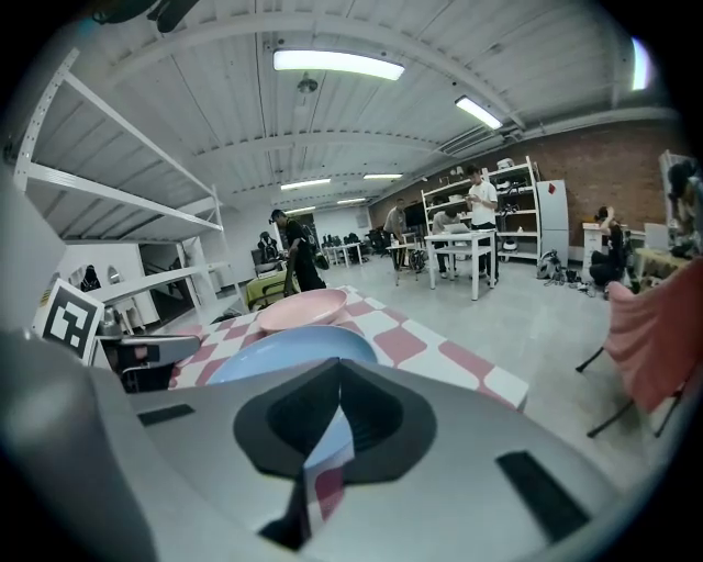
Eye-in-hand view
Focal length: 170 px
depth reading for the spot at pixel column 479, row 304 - 1.58 m
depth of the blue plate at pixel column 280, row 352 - 0.28 m
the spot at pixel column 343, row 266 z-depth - 5.69 m
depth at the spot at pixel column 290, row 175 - 3.66 m
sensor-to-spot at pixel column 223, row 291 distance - 4.80 m
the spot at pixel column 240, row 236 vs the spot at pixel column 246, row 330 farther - The spot at pixel column 240, row 236
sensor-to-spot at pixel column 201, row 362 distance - 0.29 m
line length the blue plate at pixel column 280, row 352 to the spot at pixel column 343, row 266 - 5.45 m
